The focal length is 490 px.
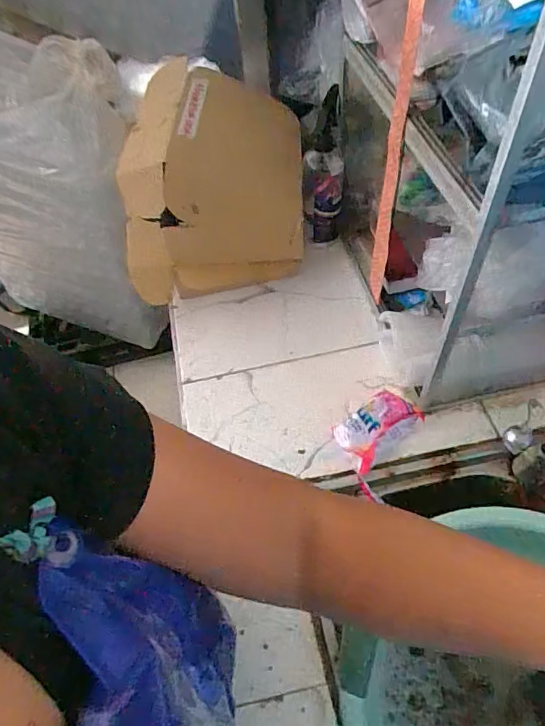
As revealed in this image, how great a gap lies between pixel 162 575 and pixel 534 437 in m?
0.525

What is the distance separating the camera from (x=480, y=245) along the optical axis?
0.435 m

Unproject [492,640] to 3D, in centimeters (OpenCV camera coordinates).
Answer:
(12.3, 15.5, 27.5)

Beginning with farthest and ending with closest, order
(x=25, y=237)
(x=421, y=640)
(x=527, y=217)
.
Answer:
(x=25, y=237)
(x=527, y=217)
(x=421, y=640)

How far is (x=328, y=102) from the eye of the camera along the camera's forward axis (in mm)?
762

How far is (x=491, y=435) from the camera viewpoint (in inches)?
24.90

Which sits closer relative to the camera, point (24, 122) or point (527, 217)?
point (527, 217)

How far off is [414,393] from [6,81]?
122.3cm

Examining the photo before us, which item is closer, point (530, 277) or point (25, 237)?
point (530, 277)

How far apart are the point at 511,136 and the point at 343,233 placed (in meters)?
0.480

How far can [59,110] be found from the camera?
1188mm

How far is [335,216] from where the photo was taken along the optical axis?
2.654 ft

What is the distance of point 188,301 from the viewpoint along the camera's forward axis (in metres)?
0.823

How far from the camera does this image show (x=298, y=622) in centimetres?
52.4

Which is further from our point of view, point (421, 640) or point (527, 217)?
point (527, 217)

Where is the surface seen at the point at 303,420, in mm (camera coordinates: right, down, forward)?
(42, 78, 664)

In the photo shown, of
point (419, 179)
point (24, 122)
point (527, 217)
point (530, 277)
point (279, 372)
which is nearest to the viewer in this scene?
point (527, 217)

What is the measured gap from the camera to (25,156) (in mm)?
1158

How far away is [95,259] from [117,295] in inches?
5.28

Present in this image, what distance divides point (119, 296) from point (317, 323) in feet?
3.034

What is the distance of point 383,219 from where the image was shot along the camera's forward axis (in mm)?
629

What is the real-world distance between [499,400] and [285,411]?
29.0 centimetres

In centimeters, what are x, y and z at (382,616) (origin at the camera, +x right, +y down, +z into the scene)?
(6.7, 15.5, 29.9)
